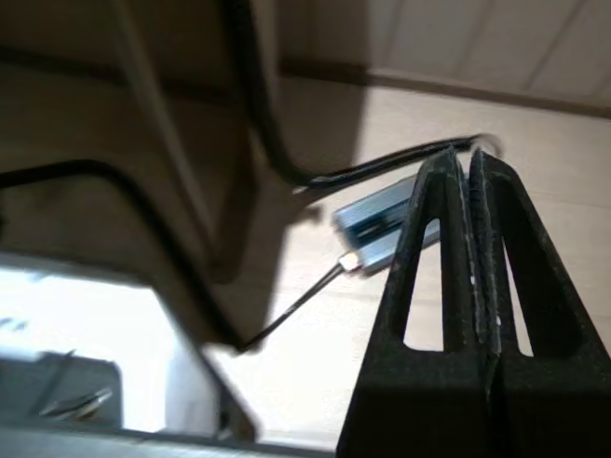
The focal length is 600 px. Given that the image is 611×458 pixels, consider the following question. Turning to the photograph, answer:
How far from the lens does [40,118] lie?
1.04m

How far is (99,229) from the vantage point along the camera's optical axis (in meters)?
0.98

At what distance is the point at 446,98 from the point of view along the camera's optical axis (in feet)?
3.39

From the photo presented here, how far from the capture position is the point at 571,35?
818 mm

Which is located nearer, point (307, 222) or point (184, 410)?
point (184, 410)

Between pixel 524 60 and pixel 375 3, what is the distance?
261 mm

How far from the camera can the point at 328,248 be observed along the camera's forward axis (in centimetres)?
93.9

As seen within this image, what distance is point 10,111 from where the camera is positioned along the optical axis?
104.4 cm

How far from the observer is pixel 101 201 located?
3.268 feet

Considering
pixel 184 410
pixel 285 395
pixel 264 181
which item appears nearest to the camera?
pixel 184 410

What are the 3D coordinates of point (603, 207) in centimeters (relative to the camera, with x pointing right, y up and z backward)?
(50.8, 3.6, -95.8)

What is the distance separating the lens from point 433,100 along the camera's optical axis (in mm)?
1032

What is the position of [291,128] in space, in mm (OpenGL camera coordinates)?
(-19, 170, -1017)

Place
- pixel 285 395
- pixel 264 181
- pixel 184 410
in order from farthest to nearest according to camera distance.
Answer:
pixel 264 181 → pixel 285 395 → pixel 184 410

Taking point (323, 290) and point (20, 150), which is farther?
point (20, 150)

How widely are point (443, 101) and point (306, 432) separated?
23.06 inches

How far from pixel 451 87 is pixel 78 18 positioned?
0.59 m

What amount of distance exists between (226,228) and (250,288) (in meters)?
0.10

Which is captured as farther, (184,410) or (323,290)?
(323,290)

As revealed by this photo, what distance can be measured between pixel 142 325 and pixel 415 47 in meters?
0.57

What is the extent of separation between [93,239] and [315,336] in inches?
14.50

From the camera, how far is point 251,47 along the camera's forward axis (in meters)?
0.51

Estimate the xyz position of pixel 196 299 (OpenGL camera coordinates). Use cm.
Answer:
(-15.2, -9.9, -92.3)
